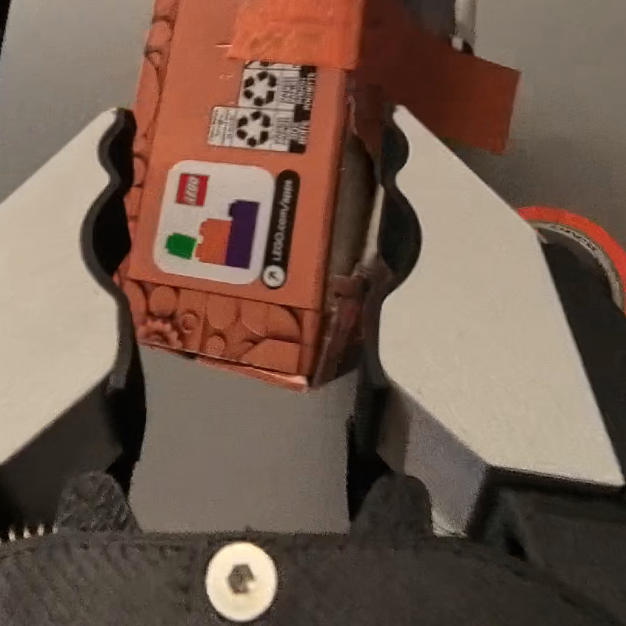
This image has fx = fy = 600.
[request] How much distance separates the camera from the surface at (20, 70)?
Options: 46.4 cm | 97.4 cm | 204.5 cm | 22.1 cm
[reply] 46.4 cm
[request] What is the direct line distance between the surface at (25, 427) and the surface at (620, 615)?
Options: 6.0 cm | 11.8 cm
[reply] 6.0 cm
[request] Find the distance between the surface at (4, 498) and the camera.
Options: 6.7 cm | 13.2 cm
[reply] 6.7 cm
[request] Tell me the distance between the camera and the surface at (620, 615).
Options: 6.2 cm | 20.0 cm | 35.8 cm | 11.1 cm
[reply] 6.2 cm
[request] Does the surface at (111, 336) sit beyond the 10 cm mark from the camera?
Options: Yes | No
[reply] No
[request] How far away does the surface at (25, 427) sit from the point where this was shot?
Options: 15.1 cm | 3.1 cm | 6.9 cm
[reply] 6.9 cm
